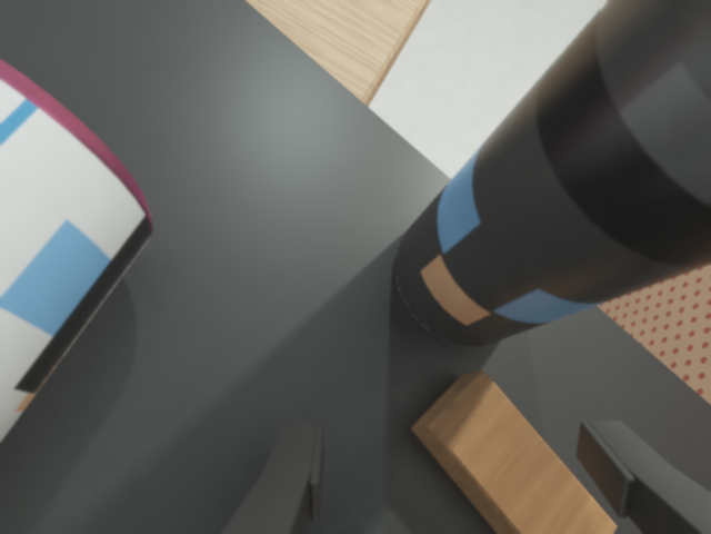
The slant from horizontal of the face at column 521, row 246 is 90 degrees.
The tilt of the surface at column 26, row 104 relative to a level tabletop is 27 degrees.
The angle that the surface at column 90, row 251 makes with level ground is 70 degrees.
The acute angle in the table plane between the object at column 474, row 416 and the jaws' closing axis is 49 degrees.
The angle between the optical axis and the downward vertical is 25 degrees.
